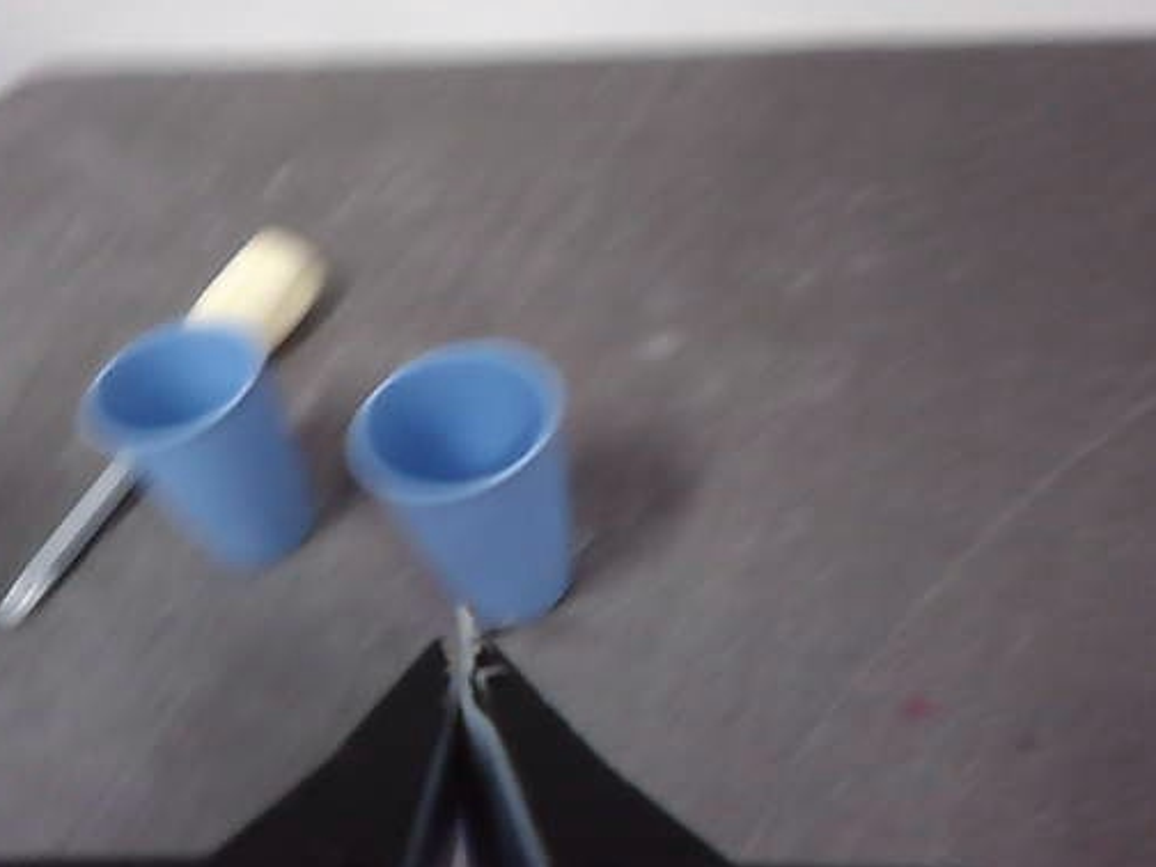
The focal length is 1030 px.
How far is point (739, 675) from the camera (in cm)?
41.9
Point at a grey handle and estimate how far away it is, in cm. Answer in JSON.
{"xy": [108, 491], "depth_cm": 56.9}
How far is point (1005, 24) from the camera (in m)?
0.661
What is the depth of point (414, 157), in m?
0.750
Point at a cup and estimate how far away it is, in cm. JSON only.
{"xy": [455, 441], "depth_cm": 45.6}
